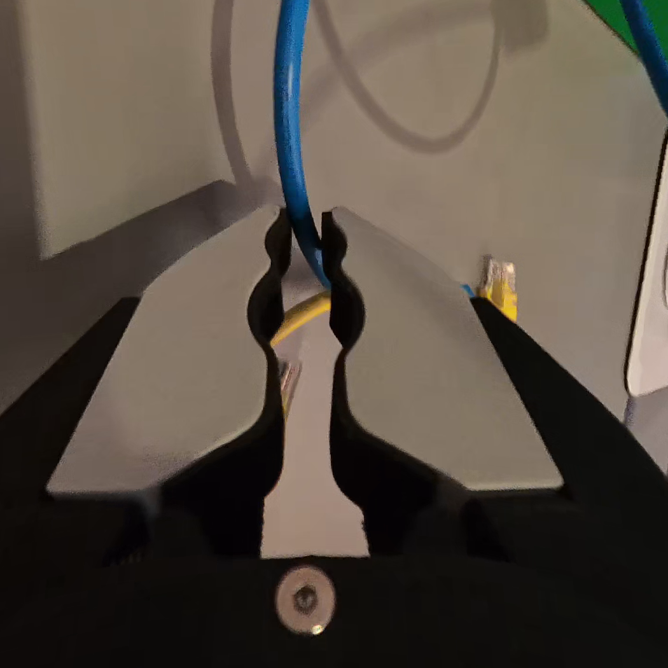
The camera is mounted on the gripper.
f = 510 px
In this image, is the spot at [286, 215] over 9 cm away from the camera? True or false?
true
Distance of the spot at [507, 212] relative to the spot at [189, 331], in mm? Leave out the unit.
210
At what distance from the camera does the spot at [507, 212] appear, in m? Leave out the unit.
0.255
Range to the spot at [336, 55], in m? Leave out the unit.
0.157
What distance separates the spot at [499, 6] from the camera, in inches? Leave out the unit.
8.3
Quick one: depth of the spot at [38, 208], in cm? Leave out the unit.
11.2
